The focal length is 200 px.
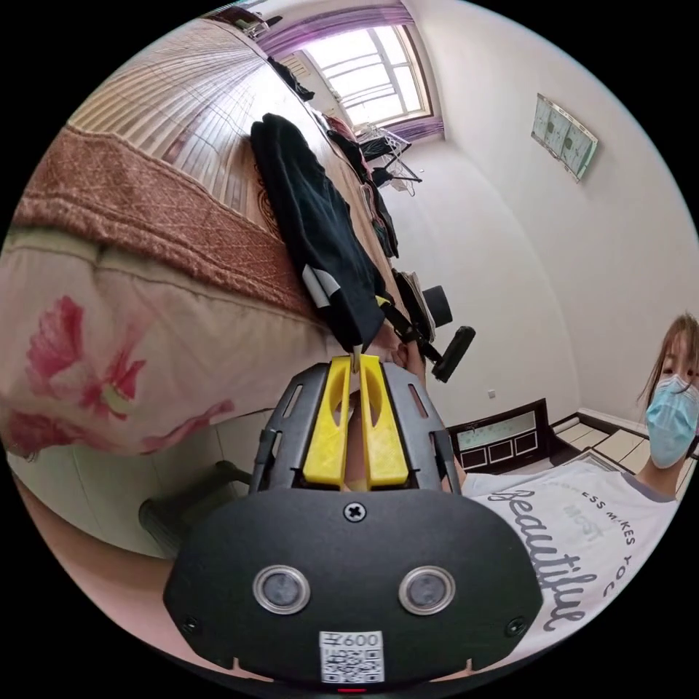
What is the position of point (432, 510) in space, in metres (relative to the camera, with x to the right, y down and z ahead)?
(0.022, 0.043, 0.045)

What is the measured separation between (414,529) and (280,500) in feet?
0.12

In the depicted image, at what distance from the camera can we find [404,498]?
0.159 feet

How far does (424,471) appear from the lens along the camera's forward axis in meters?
0.06

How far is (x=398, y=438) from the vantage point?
7.4cm

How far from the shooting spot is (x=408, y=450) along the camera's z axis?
69mm

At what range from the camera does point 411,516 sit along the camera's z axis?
0.144ft

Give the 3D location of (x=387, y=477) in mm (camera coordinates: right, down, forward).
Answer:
(12, 41, 62)

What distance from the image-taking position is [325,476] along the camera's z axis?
0.203ft

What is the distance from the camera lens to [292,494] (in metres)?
0.05

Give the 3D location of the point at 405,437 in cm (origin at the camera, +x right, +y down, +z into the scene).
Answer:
(2.0, 3.1, 7.4)

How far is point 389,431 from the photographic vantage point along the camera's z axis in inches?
3.03

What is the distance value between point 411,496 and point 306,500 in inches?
1.17

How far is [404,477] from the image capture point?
0.06 m

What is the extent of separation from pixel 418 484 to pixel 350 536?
1.13 inches
